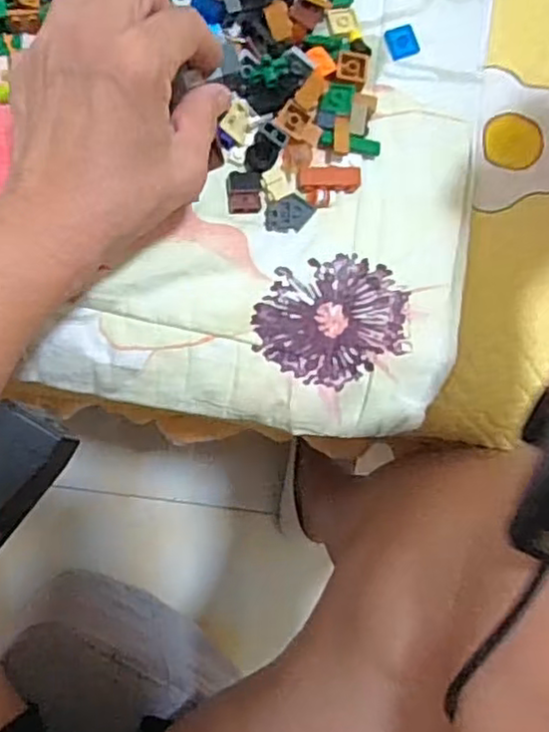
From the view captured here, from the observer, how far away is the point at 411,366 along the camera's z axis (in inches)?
14.36

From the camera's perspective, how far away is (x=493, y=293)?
0.390 metres

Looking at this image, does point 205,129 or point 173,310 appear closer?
point 205,129

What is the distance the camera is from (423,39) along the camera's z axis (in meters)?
0.387

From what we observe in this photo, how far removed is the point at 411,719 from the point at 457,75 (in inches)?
13.56

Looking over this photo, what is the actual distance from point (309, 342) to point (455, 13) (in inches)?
7.83

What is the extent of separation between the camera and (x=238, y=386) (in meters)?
0.363

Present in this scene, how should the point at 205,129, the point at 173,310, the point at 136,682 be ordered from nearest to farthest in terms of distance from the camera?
the point at 205,129 → the point at 173,310 → the point at 136,682

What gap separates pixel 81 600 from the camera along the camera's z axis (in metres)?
0.604

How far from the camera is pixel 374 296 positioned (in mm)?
363

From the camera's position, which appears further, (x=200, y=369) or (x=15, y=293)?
(x=200, y=369)

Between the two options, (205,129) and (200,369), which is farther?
(200,369)

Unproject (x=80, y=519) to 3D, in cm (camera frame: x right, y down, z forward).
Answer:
(-22.8, 18.1, 75.3)

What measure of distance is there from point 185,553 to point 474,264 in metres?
0.536

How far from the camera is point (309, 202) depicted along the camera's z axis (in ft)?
1.186

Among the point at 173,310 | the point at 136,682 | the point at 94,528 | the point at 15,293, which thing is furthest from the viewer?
the point at 94,528

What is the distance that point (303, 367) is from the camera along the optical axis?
363mm

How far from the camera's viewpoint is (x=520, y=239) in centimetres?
39.5

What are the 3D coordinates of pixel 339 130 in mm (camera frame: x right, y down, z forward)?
(32, -122, 364)

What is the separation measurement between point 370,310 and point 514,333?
8.4 centimetres

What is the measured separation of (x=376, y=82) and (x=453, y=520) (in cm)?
23.5

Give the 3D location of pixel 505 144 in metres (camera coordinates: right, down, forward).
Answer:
(0.125, -0.121, 0.396)

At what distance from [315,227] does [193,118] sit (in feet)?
0.287
